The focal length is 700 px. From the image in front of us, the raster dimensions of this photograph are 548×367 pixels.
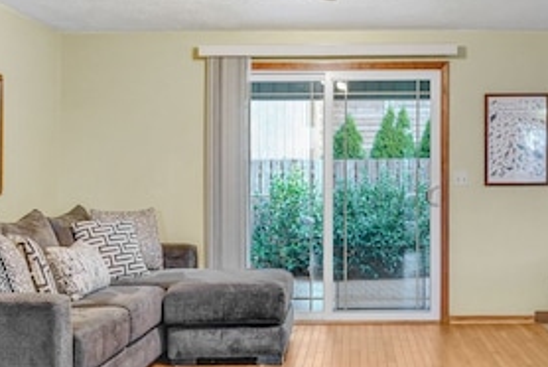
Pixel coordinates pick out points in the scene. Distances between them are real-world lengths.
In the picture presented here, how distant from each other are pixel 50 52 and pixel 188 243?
6.16 feet

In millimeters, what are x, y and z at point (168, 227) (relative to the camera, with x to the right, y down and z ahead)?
(-841, 365, 5886)

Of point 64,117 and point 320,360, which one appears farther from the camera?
point 64,117

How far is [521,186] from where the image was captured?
555cm

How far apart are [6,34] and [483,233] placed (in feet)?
12.7

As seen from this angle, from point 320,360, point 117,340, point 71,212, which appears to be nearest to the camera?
point 117,340

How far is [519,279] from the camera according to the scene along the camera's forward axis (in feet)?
18.2

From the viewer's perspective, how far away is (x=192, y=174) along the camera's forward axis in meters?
5.86

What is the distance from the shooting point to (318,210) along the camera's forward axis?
5805 mm

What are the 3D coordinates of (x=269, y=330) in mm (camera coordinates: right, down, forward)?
(-19, 941, 4505)

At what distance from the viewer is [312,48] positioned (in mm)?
5696

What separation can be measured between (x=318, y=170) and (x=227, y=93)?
0.96 m

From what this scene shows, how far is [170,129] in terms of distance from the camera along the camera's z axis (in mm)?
5890

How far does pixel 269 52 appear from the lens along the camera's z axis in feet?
18.8

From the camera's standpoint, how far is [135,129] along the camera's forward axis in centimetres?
595

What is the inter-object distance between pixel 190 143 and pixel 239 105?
0.52 meters

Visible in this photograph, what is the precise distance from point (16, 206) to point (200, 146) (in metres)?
1.42

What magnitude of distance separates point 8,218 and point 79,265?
1.15 meters

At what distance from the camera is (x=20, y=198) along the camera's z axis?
546cm

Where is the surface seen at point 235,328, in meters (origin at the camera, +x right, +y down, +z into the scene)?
(-0.23, 0.93, 4.53)

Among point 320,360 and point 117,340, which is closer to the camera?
point 117,340

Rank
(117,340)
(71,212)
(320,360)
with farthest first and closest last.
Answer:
1. (71,212)
2. (320,360)
3. (117,340)

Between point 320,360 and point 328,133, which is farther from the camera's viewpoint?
point 328,133
